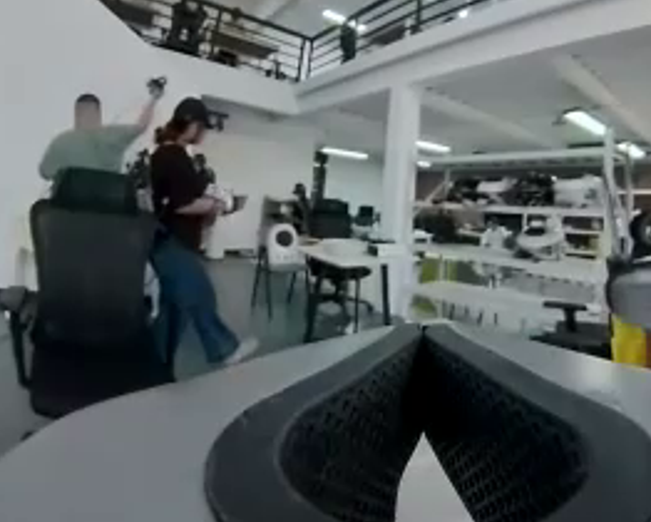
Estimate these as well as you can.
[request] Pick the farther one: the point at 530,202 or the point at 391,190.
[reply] The point at 391,190
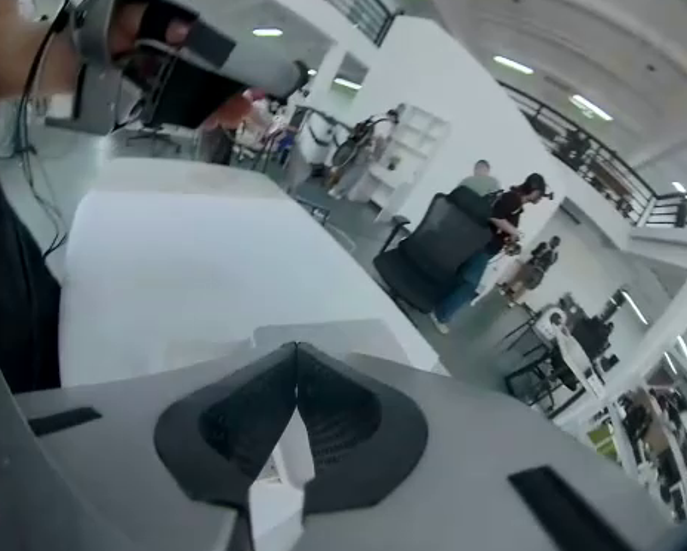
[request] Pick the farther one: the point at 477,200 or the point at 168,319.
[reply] The point at 477,200
